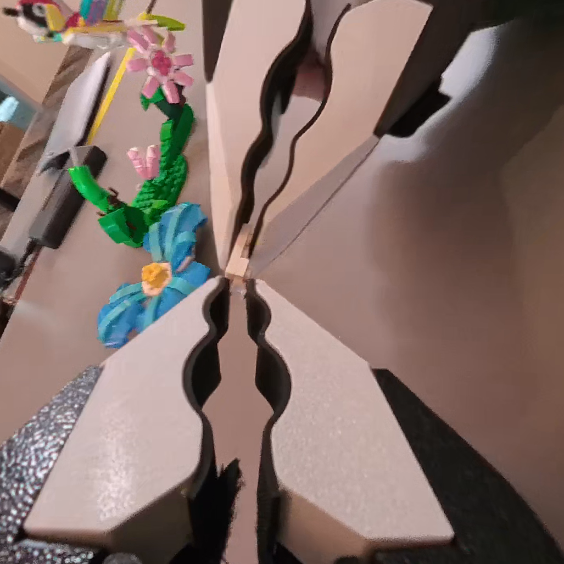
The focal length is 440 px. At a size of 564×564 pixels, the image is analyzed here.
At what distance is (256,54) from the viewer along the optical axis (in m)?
0.157

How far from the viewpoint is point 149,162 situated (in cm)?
36.8

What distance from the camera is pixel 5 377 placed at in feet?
1.398

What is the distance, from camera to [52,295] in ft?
1.470

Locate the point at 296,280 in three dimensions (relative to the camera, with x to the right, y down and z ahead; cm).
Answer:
(0.7, 0.1, 25.8)

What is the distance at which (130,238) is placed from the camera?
37.1 cm

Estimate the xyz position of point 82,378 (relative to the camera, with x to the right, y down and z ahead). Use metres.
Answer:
(-0.042, 0.020, 0.087)

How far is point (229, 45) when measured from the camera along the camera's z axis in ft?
0.516

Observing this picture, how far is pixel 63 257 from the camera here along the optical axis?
1.540 ft

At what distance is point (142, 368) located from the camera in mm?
91

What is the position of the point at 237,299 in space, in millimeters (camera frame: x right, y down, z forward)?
(-15, 6, 138)

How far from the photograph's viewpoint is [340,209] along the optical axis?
265 mm
